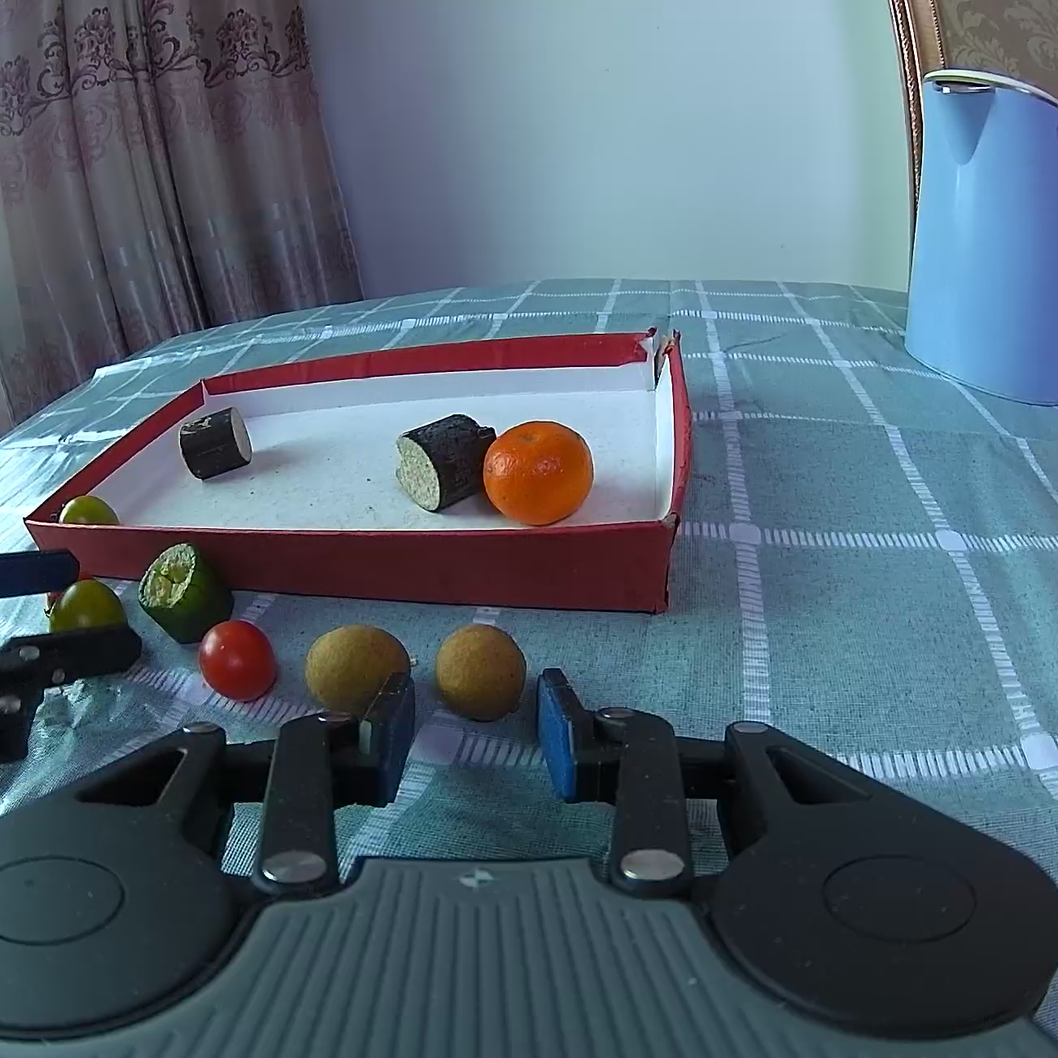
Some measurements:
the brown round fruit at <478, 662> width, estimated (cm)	2.3
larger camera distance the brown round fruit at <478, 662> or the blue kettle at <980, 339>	blue kettle
